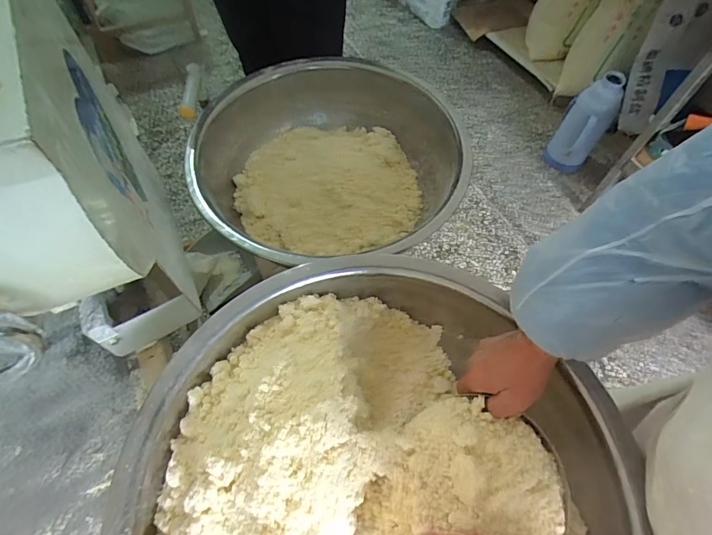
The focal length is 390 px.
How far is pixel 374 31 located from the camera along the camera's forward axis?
6.484ft

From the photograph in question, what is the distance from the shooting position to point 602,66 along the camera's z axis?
189.0cm

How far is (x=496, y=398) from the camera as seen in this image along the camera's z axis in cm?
41.2

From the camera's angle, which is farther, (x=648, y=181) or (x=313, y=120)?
(x=313, y=120)

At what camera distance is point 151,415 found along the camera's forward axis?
1.452 ft

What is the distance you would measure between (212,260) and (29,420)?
73.4cm

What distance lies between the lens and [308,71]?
836mm

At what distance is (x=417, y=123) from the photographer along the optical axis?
36.11 inches

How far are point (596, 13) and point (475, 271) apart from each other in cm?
125.9

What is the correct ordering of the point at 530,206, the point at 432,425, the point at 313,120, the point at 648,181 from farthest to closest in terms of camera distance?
the point at 530,206, the point at 313,120, the point at 432,425, the point at 648,181

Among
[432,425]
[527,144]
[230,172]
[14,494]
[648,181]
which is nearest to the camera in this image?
[648,181]

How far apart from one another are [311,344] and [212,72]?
1.784 metres

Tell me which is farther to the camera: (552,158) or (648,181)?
(552,158)

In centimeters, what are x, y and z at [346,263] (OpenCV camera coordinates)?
(-1.3, -0.6, 56.1)

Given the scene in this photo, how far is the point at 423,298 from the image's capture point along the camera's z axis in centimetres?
58.0

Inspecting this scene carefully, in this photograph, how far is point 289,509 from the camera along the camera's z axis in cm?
36.7

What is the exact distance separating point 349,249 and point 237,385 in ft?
1.338

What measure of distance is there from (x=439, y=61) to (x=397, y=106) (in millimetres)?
1269

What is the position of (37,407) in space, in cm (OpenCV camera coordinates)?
(-50.9, 22.2, 62.9)

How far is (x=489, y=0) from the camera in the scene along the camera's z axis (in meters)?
2.091

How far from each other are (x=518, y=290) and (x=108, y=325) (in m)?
0.530

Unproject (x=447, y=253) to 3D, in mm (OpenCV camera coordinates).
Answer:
(341, -52, 1470)

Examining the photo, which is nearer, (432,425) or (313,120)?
(432,425)
